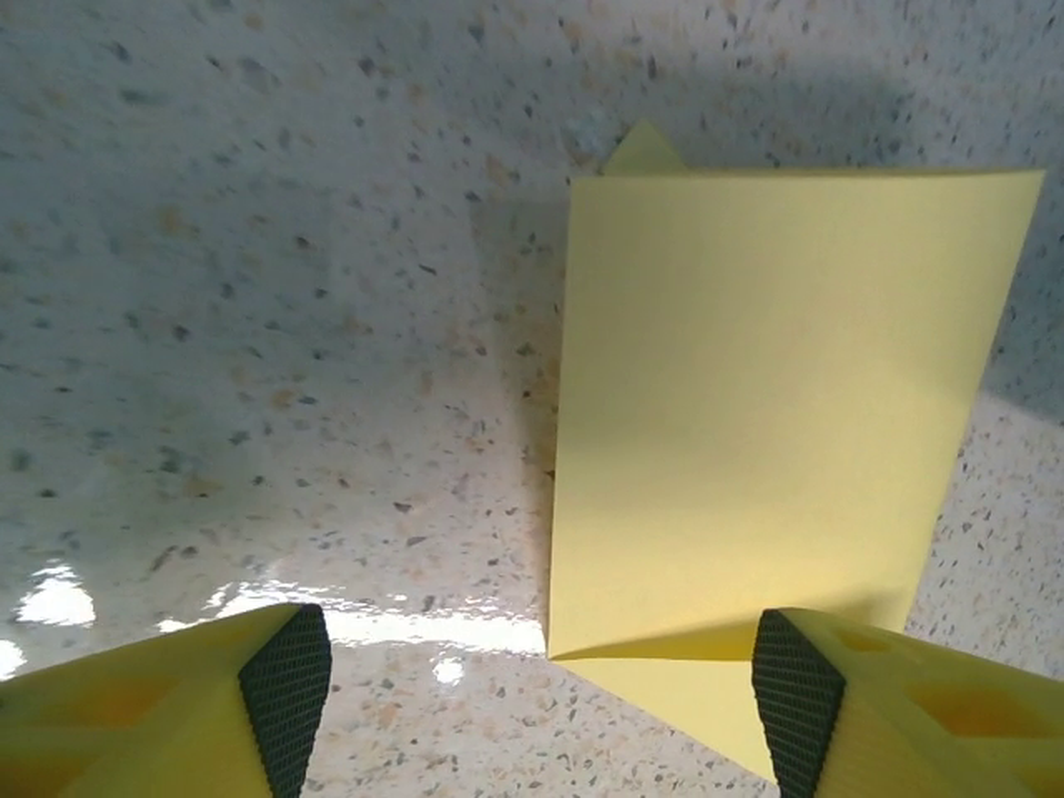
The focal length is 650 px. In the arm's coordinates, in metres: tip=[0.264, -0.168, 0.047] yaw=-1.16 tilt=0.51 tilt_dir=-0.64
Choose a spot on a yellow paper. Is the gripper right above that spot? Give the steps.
Yellow paper: pixel (782, 331)
Where the gripper would land: (455, 532)
Gap right in the image ≈ 0.053 m
Gap up in the image ≈ 0.040 m
Image right, in the arm's axes = (cos(yaw), sin(yaw)) = (cos(-1.16), sin(-1.16)) = (0.399, -0.917)
Image up, in the arm's axes = (-sin(yaw), cos(yaw)) = (0.917, 0.399)
Move = gap right × image right + gap up × image up = 0.053 × (0.399, -0.917) + 0.040 × (0.917, 0.399) = (0.058, -0.033) m
Goal = tip + move = (0.264, -0.168) + (0.058, -0.033) = (0.322, -0.201) m
Distance to move = √(0.058² + (-0.033)²) = 0.067 m
Lined up (within 0.02 m)? 0.067 ≥ 0.02, so no
